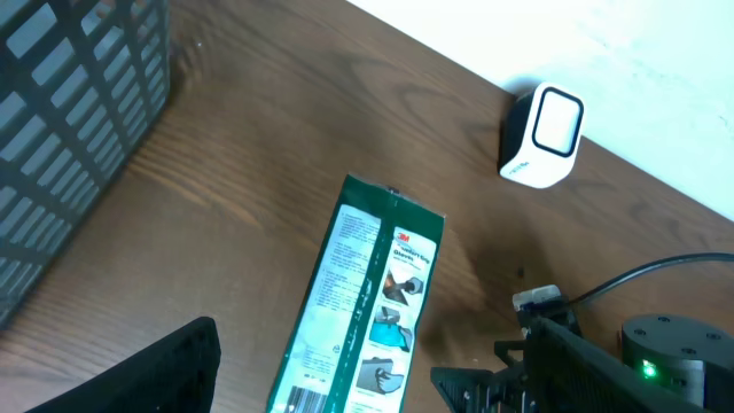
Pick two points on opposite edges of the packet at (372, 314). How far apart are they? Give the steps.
Real size ~ 12.9 cm
Edge pixels: (307, 292), (416, 330)
Size in pixels = sqrt((416 - 307)**2 + (330 - 292)**2) = 115 px
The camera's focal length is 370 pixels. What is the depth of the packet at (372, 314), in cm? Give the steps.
Distance = focal length * real size / size in pixels = 370 * 12.9 / 115 = 41.5 cm
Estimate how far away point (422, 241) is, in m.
0.458
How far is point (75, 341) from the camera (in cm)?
32.1
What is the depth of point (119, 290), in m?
0.342
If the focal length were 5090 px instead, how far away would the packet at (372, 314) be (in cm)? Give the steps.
Distance = focal length * real size / size in pixels = 5090 * 12.9 / 115 = 571.0 cm
